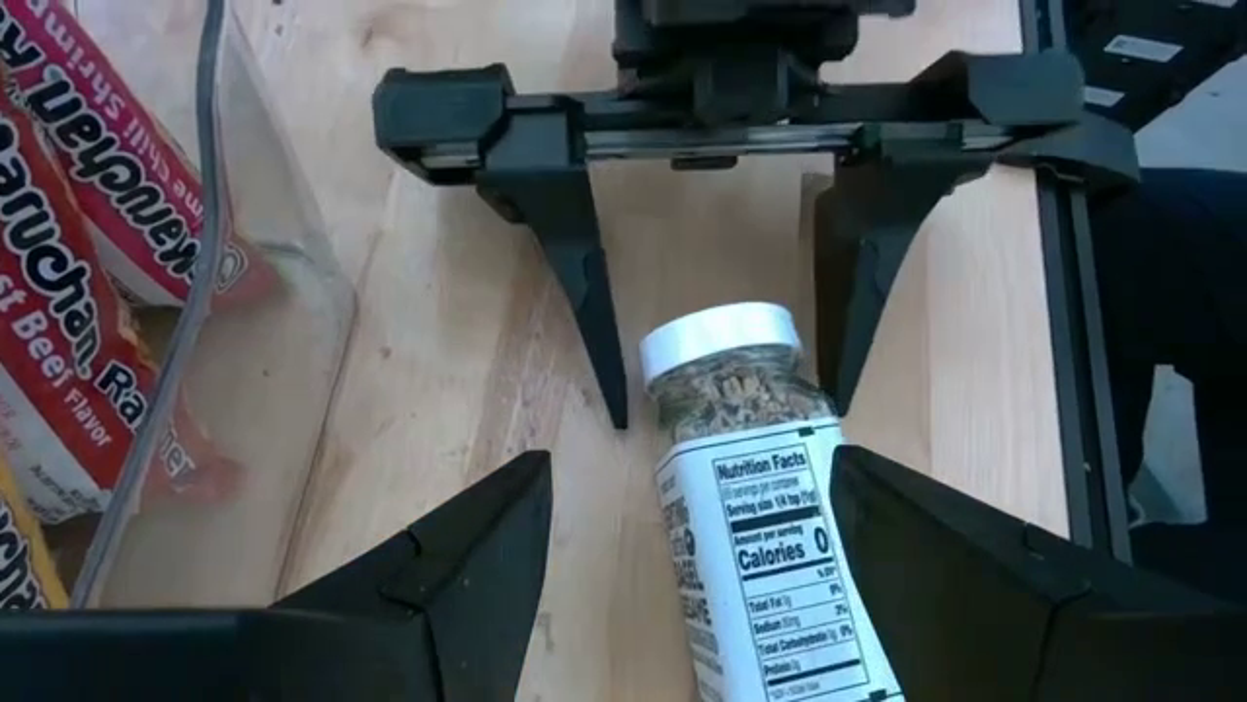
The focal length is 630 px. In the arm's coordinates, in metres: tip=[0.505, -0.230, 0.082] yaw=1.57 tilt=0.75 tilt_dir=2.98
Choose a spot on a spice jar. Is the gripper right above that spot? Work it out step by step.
Spice jar: at (751, 517)
Going straight down, the gripper lands at: (623, 528)
Error right in the image ≈ 0.023 m
Error up in the image ≈ -0.003 m
Image right, in the arm's axes = (cos(yaw), sin(yaw)) = (cos(1.57), sin(1.57)) = (0.001, 1.000)
Image up, in the arm's axes = (-sin(yaw), cos(yaw)) = (-1.000, 0.001)
Move = error right × image right + error up × image up = 0.023 × (0.001, 1.000) + (-0.003) × (-1.000, 0.001) = (0.003, 0.023) m
New position = tip + move = (0.505, -0.230) + (0.003, 0.023) = (0.508, -0.207) m
Length of the move = √(0.003² + 0.023²) = 0.023 m
Lined up (within 0.02 m)? 0.023 ≥ 0.02, so no
